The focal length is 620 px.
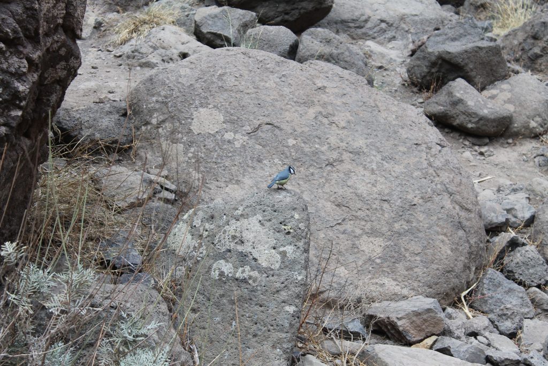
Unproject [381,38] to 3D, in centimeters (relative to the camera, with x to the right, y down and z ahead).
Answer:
(138, -186, 796)

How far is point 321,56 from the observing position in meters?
6.38

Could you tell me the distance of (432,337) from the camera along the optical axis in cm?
343

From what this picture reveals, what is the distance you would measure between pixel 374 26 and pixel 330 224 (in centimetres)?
477

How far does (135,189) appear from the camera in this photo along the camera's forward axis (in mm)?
3877

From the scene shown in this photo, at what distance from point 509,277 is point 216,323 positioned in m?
2.63

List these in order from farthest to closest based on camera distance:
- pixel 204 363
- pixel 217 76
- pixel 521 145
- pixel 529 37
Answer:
1. pixel 529 37
2. pixel 521 145
3. pixel 217 76
4. pixel 204 363

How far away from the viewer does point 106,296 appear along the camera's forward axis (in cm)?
241

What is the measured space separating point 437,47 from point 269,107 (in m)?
3.13

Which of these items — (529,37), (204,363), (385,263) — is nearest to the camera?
(204,363)

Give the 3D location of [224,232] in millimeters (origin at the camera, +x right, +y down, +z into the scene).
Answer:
(-231, 232, 2881)

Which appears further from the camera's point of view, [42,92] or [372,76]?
[372,76]

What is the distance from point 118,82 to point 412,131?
2636mm

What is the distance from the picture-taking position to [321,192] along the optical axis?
13.4 feet

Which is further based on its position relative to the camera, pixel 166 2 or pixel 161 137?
pixel 166 2

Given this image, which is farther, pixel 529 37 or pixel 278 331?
pixel 529 37

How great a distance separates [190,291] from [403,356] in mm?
1066

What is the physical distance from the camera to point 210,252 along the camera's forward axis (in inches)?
113

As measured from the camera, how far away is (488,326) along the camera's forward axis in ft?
12.6

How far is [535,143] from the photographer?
251 inches

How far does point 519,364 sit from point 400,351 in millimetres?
749

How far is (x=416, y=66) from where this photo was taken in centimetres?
695

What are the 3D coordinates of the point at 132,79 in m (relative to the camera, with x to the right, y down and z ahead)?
(-1.29, -0.95, 5.66)
